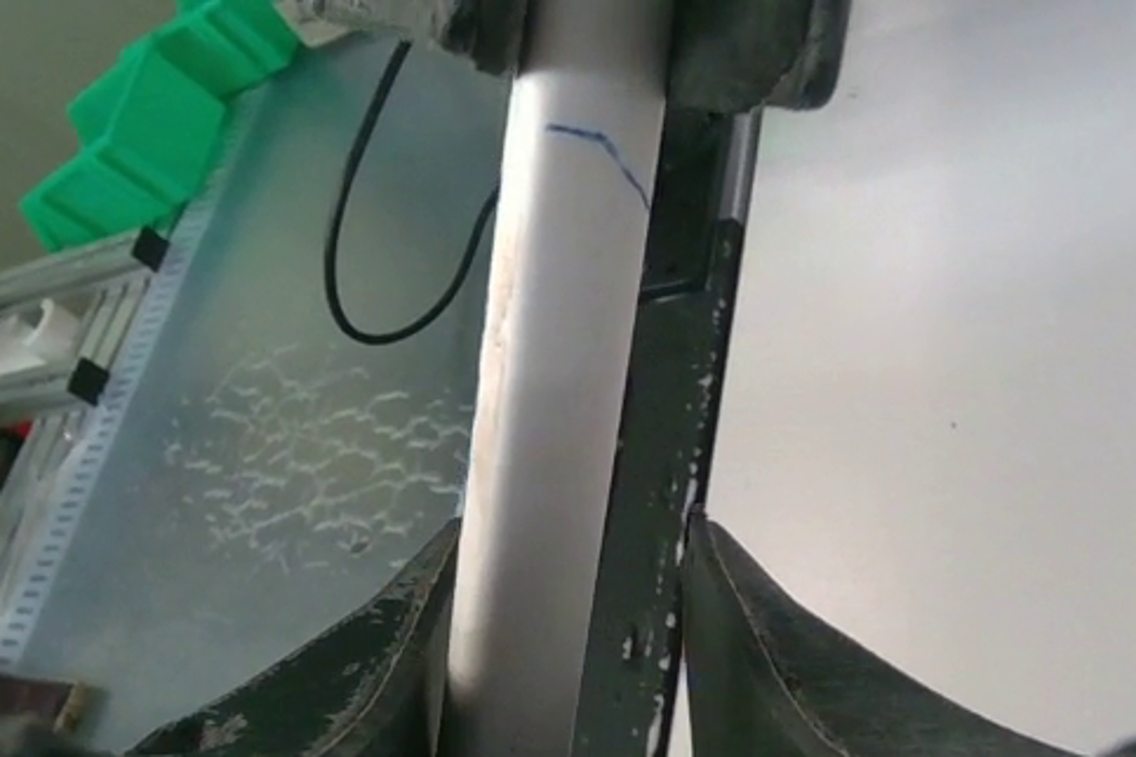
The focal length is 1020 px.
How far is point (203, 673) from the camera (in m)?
0.538
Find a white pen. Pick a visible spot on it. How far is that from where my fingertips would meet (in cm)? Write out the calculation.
Where the fingertips would meet: pixel (582, 543), depth ≈ 14.9 cm
White pen: pixel (582, 135), depth ≈ 10.2 cm
Ahead = object depth − fingertip depth = 10.2 − 14.9 = -4.7 cm
Right of the fingertips ≈ 0.0 cm
Down from the fingertips ≈ -4.6 cm
Straight-line distance = √(ahead² + right² + down²) = √((-4.7)² + 0.0² + (-4.6)²) = 6.6 cm
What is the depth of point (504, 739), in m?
0.109
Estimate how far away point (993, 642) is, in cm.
34.5
